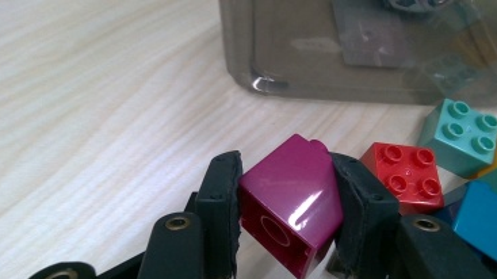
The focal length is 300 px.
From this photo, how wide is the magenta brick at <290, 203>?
3.3 centimetres

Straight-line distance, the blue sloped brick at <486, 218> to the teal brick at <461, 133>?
5.1 centimetres

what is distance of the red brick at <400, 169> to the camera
14.4 centimetres

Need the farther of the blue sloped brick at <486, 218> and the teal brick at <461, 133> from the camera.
the teal brick

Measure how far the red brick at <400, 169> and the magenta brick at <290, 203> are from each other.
8.1 centimetres

